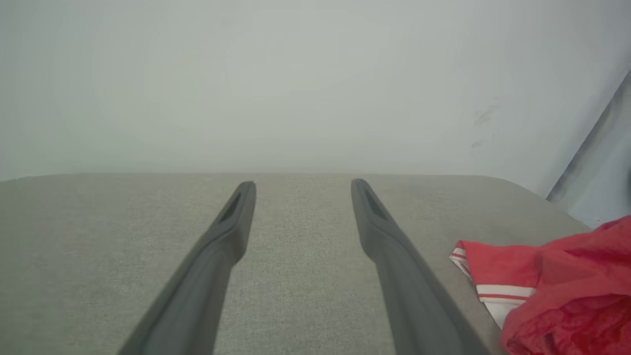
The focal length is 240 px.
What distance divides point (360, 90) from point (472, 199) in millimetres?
347

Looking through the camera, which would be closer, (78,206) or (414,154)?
(78,206)

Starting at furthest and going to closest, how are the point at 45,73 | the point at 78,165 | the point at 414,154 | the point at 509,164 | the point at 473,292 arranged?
the point at 509,164 → the point at 414,154 → the point at 78,165 → the point at 45,73 → the point at 473,292

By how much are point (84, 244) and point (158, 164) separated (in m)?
0.363

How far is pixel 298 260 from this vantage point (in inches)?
10.91

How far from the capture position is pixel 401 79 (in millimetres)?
612

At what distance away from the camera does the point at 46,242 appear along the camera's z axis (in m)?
0.259

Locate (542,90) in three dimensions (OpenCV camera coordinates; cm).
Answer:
(71.2, -24.4, 72.5)

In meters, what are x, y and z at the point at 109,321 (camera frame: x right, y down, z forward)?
(-0.175, 0.131, 0.197)

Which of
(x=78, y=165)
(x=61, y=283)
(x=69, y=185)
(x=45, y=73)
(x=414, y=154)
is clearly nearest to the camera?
(x=61, y=283)

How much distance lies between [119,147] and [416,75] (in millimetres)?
743

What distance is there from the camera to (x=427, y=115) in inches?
26.75

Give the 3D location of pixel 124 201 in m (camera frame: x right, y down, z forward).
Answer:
(-0.272, 0.047, 0.342)

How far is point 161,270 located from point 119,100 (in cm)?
44.8

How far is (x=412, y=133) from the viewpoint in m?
0.696

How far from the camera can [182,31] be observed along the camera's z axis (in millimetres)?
474

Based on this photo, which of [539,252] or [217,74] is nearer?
[539,252]

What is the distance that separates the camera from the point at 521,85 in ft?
2.294

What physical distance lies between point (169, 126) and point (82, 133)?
0.623 ft

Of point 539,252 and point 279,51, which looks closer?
point 539,252

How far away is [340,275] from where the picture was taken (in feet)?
0.871

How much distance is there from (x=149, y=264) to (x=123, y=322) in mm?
62

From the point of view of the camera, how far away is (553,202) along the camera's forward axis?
3.266 feet
